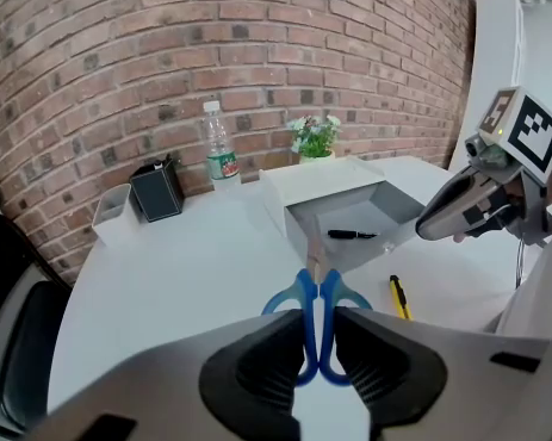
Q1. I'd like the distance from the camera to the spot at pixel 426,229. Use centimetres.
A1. 16 centimetres

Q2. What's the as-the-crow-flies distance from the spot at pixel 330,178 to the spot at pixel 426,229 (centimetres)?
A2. 21 centimetres

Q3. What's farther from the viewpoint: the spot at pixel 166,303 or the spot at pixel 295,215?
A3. the spot at pixel 295,215

